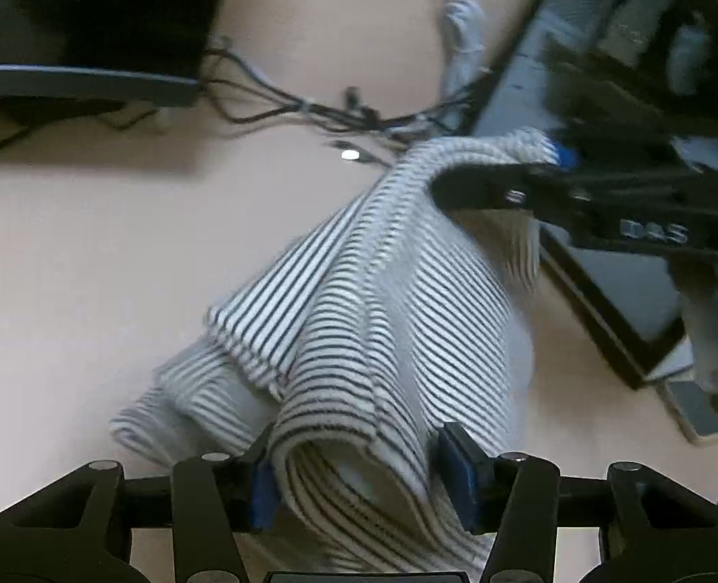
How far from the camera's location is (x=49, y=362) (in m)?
0.22

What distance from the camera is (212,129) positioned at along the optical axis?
460 mm

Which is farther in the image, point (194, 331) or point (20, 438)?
point (194, 331)

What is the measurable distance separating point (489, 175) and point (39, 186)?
303mm

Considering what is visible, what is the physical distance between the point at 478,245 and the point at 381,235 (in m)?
0.05

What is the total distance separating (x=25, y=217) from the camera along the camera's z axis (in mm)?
284

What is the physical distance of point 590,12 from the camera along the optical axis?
0.46 metres

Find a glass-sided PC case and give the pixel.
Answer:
(672, 82)

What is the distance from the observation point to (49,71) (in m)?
0.23

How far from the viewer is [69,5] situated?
21.3 cm

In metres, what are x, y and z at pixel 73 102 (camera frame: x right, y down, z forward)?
(-0.246, -0.165, 0.377)

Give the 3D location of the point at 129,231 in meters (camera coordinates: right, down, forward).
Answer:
(-0.151, -0.040, 0.315)

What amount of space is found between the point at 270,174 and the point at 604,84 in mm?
348

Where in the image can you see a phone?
(703,409)

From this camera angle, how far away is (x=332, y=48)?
52.5 cm

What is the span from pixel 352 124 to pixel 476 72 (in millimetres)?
172

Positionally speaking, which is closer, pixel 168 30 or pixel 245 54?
pixel 168 30

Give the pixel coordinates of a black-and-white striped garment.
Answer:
(363,323)

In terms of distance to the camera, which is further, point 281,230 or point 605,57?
point 605,57

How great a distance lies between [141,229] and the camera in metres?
0.32
